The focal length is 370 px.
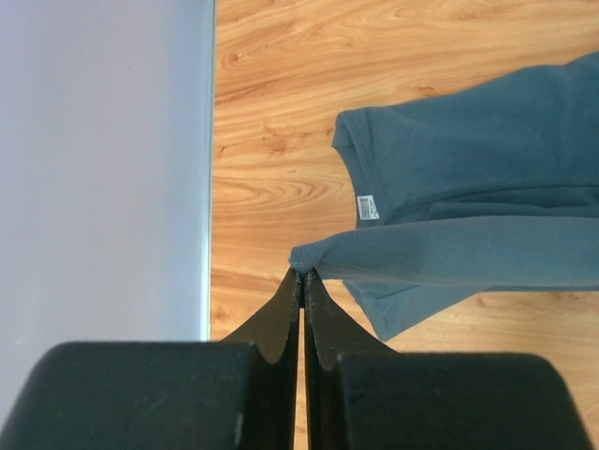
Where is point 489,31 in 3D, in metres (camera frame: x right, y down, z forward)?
(0.175, -0.187, 0.344)

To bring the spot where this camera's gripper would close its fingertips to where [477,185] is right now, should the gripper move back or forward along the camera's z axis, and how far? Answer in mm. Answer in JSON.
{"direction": "forward", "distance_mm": 191}

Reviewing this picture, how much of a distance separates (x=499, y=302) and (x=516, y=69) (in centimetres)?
21.5

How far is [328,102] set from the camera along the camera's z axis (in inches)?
16.67

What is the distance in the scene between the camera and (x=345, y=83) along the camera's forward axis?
1.356 feet

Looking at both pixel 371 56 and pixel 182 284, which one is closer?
pixel 371 56

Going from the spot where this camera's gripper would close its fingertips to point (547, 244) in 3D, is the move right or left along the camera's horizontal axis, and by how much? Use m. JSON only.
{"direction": "right", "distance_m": 0.157}

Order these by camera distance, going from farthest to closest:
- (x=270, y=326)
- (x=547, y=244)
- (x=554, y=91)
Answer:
(x=554, y=91), (x=547, y=244), (x=270, y=326)

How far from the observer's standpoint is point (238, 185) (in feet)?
1.590

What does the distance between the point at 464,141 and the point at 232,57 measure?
1.068 feet

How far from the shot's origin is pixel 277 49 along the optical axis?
457mm

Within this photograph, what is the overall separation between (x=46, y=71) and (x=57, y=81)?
0.012 meters

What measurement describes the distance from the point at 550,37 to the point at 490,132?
0.312 feet

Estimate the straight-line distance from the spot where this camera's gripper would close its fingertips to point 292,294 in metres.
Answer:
0.038

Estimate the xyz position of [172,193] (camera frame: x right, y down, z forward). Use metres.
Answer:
(-0.187, -0.048, 0.512)

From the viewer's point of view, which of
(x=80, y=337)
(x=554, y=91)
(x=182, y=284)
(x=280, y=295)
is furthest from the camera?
(x=182, y=284)

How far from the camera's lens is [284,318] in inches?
3.63

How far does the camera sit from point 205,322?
1.703 feet

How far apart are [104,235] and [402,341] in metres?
0.359

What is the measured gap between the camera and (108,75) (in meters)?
0.425

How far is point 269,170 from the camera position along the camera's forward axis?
0.462 metres

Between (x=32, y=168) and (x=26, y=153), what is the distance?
1.5 centimetres

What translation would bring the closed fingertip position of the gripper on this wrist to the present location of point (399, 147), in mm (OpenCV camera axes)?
(96, -102, 222)

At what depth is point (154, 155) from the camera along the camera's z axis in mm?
484

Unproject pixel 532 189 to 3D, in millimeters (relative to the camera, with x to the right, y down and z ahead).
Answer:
(200, -34, 321)

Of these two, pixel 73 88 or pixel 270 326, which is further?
pixel 73 88
